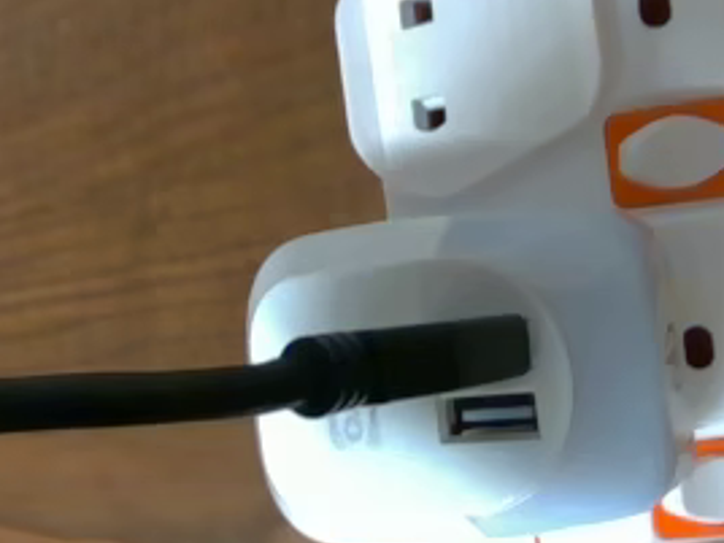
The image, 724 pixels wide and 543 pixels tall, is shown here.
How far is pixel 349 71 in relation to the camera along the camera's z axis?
16.4 cm

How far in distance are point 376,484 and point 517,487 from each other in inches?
0.91

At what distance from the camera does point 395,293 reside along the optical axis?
12.6 centimetres

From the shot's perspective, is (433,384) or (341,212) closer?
(433,384)

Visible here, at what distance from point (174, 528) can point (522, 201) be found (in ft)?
0.43

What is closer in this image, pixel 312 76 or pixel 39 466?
pixel 312 76

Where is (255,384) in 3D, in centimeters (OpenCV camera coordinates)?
(-1.0, 1.1, 8.4)

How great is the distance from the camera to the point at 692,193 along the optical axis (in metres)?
0.14

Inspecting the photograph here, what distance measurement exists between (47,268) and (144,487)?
0.07 m

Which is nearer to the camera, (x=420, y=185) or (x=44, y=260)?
(x=420, y=185)

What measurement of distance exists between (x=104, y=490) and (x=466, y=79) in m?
0.15

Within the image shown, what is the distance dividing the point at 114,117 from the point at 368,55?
3.69 inches

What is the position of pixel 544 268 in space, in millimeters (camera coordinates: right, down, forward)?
(24, 0, 116)

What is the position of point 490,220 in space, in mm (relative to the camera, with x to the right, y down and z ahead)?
(19, -7, 127)

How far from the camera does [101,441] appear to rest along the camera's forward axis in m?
0.24

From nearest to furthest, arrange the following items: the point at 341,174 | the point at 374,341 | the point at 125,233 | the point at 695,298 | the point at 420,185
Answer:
the point at 374,341
the point at 695,298
the point at 420,185
the point at 341,174
the point at 125,233

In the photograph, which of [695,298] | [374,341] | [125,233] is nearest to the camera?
[374,341]

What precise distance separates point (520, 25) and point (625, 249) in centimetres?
4.9

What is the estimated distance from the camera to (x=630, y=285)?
11.6 cm

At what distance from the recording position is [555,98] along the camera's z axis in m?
0.14

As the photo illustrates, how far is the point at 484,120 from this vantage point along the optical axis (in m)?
0.15

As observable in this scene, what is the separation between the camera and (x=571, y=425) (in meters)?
0.11

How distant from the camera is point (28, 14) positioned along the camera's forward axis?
245 mm
